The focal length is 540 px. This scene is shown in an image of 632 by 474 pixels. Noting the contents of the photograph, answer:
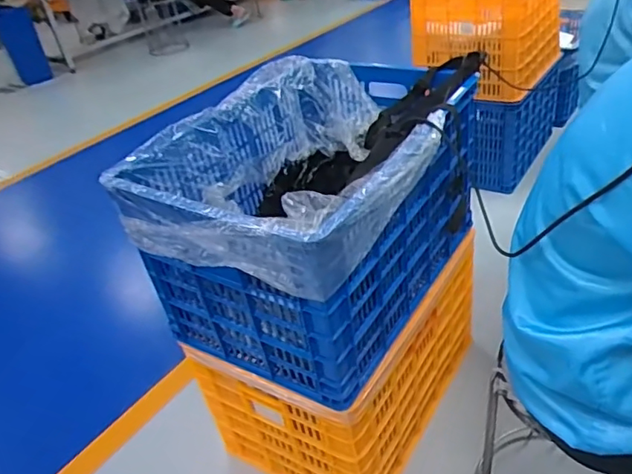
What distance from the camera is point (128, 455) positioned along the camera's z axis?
1.37 m

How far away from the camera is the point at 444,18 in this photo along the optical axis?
184.0 centimetres

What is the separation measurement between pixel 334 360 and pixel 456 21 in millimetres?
1398

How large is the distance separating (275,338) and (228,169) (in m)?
0.39

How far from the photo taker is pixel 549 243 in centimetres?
61.2

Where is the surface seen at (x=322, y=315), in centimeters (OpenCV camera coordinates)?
(1.1, 12.0, 82.9)

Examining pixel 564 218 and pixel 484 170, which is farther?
pixel 484 170

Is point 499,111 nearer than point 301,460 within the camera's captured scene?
No

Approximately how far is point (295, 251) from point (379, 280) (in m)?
0.26

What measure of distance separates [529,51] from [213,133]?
131.1cm

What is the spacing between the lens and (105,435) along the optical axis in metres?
1.42

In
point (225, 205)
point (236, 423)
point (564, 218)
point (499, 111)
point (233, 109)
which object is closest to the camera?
point (564, 218)

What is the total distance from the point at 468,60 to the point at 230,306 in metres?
0.71

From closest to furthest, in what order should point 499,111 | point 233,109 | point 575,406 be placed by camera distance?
1. point 575,406
2. point 233,109
3. point 499,111

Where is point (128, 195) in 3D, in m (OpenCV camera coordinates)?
(-0.293, -0.066, 0.880)

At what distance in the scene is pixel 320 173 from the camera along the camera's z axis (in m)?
1.29

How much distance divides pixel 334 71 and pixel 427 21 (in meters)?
0.79

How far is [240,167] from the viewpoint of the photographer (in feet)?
3.89

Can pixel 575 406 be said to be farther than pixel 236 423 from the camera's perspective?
No

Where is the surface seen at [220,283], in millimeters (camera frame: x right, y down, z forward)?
(-165, 82, 964)

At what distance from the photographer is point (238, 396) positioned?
1.22 meters

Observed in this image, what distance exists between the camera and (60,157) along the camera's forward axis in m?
2.60

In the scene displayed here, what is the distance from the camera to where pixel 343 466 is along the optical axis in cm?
109.7
